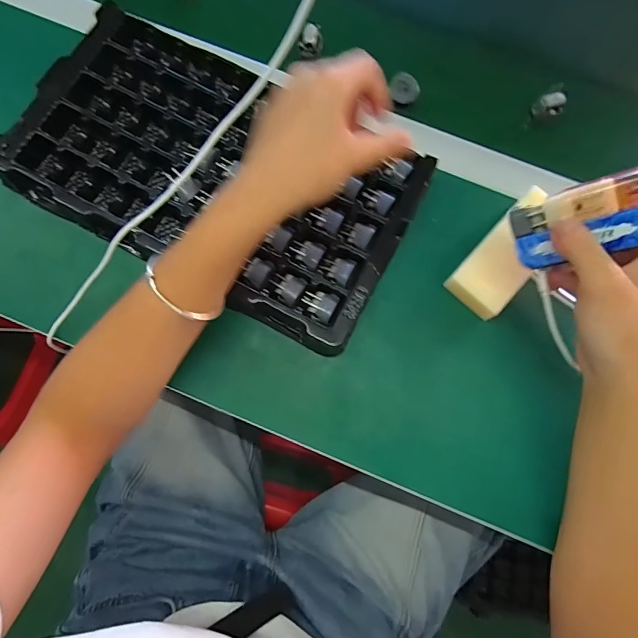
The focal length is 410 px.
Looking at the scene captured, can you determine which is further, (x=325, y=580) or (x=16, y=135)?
(x=325, y=580)

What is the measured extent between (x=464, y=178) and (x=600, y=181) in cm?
12.6

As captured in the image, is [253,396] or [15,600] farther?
[253,396]

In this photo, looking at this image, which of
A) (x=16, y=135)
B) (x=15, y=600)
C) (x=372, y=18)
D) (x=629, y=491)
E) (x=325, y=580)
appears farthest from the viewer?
(x=372, y=18)

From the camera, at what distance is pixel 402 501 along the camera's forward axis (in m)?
0.496

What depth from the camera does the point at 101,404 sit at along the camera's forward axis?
295mm

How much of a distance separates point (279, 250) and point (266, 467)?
787mm

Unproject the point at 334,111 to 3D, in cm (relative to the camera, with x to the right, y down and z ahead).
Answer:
(1.0, -13.2, 26.3)

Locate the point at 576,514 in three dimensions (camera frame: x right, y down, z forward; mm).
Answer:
(195, 148, 310)

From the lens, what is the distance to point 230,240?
284mm

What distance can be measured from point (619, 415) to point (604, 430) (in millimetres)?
16

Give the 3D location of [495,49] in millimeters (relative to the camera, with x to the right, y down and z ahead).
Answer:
(285, -435, 670)

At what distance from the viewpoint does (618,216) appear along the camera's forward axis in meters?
0.267

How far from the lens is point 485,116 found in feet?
2.359

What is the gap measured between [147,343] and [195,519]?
0.752 feet

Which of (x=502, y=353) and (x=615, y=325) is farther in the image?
(x=502, y=353)

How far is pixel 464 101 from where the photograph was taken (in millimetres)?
712

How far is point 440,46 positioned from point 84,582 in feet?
2.925

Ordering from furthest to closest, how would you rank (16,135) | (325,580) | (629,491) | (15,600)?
(325,580), (16,135), (629,491), (15,600)

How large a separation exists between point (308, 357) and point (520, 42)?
0.646 m

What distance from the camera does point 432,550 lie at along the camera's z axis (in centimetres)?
46.5

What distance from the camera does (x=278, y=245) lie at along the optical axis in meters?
0.363

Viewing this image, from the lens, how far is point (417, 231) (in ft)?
1.267
